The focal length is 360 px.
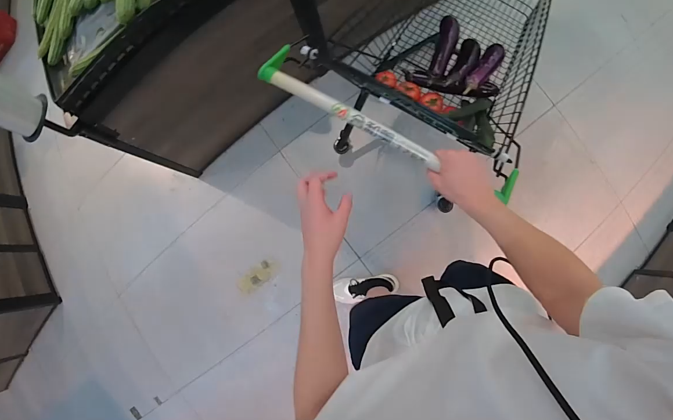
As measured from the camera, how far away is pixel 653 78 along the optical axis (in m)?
1.262

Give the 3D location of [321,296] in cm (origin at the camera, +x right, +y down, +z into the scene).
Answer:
(-2.2, 12.3, 49.9)

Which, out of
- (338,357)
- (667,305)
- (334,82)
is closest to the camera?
(667,305)

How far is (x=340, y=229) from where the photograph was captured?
0.546 meters

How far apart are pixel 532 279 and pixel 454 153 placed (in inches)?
9.93

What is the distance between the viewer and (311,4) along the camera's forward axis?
1052mm

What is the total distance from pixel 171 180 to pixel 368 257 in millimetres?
984

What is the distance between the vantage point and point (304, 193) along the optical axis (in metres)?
0.571

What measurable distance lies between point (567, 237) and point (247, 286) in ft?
4.815

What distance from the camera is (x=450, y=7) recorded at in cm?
107.7

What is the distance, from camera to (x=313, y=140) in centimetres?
152.1

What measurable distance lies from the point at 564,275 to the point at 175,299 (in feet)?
5.160

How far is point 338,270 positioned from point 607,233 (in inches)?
49.98

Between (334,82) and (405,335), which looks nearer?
(405,335)

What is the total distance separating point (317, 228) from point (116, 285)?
1.410 m

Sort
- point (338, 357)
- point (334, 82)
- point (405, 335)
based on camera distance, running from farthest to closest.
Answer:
point (334, 82) → point (405, 335) → point (338, 357)

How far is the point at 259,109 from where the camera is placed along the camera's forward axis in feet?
4.883

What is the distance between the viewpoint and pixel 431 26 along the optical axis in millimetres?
1095

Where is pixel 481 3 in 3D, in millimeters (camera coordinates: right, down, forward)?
(494, -744, 1041)

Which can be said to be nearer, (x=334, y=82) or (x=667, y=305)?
(x=667, y=305)

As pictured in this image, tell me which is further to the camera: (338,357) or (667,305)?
(338,357)

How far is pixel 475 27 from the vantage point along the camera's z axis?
1061 mm

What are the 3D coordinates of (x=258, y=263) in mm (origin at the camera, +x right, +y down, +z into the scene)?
(-349, 235, 1547)
